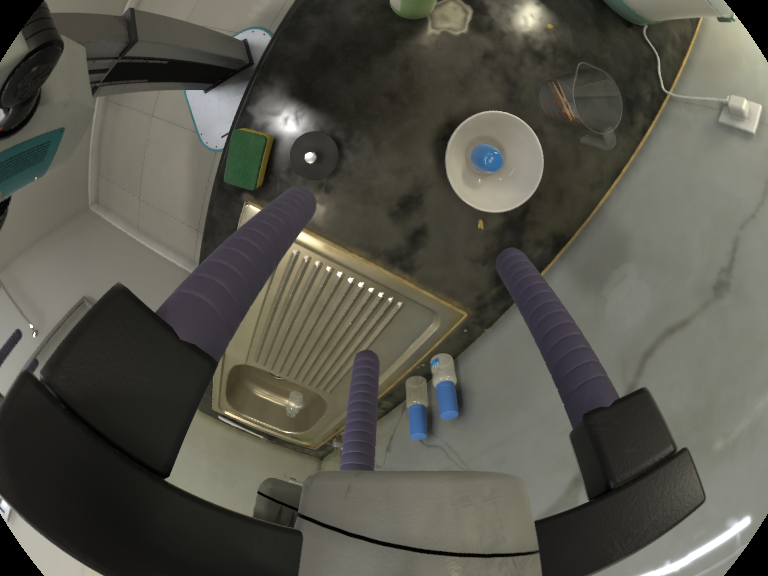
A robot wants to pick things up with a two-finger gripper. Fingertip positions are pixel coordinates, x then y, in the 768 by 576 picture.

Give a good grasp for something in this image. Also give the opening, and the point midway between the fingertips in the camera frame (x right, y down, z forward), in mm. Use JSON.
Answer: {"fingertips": [[304, 131], [326, 180]], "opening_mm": 90, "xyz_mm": [-110, -211, 382]}

